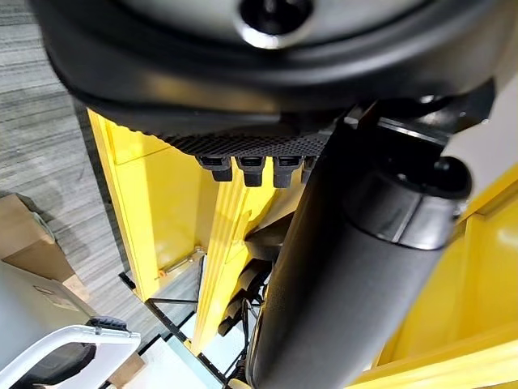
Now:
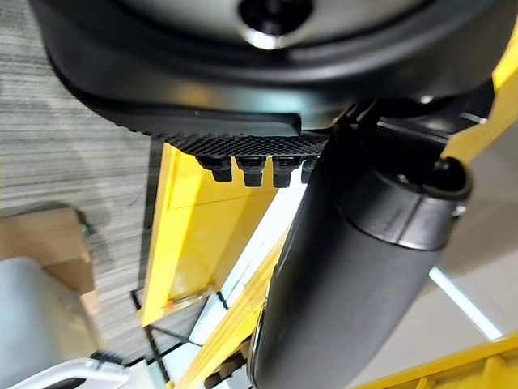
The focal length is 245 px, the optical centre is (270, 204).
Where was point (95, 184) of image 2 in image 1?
[27, 161]
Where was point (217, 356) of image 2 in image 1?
[219, 294]
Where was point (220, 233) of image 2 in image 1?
[188, 186]
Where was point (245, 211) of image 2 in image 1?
hidden
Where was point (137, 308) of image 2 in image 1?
[133, 287]
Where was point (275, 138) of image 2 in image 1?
on the gripper
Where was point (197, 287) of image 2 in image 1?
[184, 251]
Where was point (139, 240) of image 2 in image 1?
[105, 218]
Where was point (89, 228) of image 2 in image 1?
[42, 215]
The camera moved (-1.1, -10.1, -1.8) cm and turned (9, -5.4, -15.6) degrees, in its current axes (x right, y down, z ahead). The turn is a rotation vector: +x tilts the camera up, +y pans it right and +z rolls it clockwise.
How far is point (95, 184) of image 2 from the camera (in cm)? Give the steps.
Same point in image 1: (27, 161)
Lens distortion: small
Corrected for the turn = (27, 161) rotated by (-9, 5.4, 15.6) degrees = (88, 148)
Shift in y = 148 - 184 = -36 px
Pixels from centre = 148 - 204 = -56 px
Depth = (focal length * move down - pixels from centre * move ahead) / shift = (245 * (-10.1) - (-56) * (-1.8)) / (-36) = (-2474.5 - 100.8) / (-36) = -2575.3 / (-36) = 71.5 cm
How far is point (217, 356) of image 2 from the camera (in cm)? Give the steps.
Same point in image 1: (219, 294)
Lens distortion: small
Corrected for the turn = (219, 294) rotated by (-9, 5.4, 15.6) degrees = (211, 323)
Shift in y = 323 - 356 = -33 px
Pixels from centre = 323 - 204 = 119 px
Depth = (focal length * move down - pixels from centre * move ahead) / shift = (245 * (-10.1) - 119 * (-1.8)) / (-33) = (-2474.5 - (-214.2)) / (-33) = -2260.3 / (-33) = 68.5 cm
